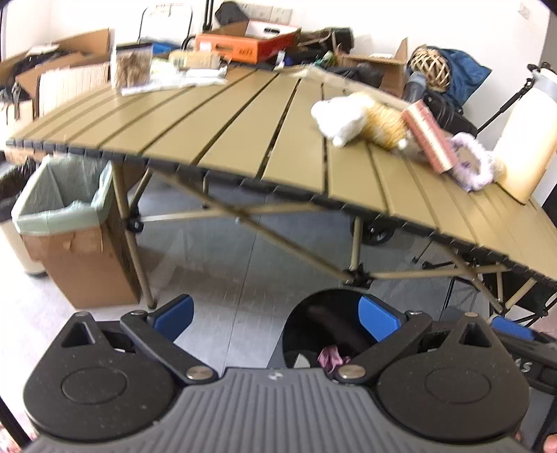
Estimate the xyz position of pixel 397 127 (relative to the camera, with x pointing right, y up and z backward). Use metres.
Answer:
(0.159, 0.139, -0.298)

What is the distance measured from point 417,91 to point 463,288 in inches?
31.11

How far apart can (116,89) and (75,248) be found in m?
0.31

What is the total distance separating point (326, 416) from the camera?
1.74 inches

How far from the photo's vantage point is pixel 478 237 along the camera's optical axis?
22.8cm

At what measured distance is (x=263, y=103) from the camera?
1.246 feet

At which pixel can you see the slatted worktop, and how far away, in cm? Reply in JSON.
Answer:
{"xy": [243, 139], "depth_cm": 26.8}

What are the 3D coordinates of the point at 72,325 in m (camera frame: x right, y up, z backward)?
(-0.076, -0.034, -0.069)

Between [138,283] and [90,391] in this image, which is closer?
[90,391]

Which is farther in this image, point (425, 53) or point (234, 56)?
point (425, 53)

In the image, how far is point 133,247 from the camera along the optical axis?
0.44 m

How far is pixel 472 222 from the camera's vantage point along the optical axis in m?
0.25

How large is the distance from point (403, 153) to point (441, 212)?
14.1cm

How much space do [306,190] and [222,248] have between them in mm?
621

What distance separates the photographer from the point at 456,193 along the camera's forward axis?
29.8 centimetres

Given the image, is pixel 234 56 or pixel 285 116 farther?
pixel 234 56

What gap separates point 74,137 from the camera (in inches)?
8.91

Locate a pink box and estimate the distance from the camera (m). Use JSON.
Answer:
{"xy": [430, 136], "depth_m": 0.285}

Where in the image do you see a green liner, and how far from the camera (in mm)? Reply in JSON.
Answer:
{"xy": [68, 227], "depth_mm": 353}

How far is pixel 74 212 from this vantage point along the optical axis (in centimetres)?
34.5
